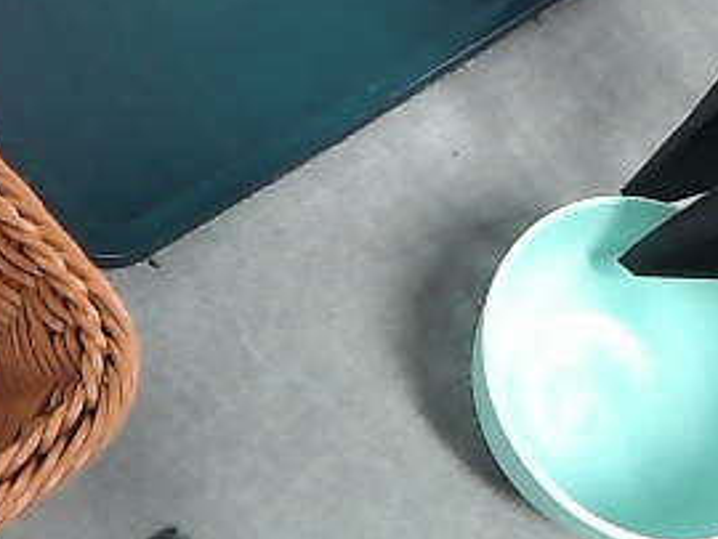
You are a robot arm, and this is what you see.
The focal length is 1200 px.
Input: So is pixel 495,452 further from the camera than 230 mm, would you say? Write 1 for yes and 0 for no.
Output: 1
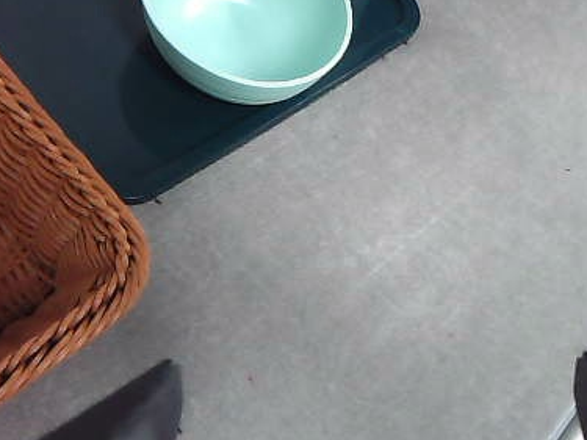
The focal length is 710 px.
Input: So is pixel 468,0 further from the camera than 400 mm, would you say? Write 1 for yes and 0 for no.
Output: 1
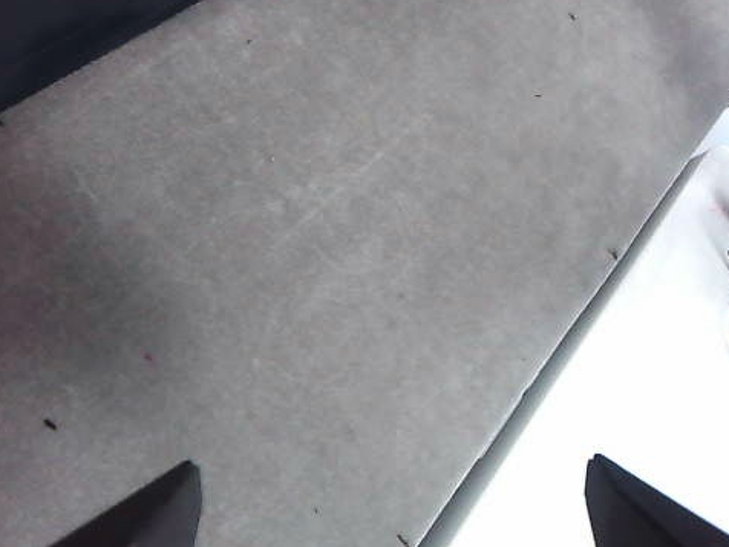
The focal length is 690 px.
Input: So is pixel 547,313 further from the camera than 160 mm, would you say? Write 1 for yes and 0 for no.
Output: 1
